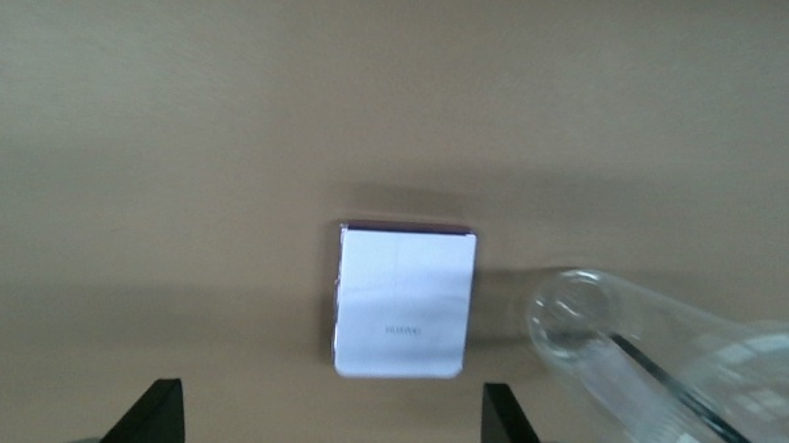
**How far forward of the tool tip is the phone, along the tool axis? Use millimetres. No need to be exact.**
119

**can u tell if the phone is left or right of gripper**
right

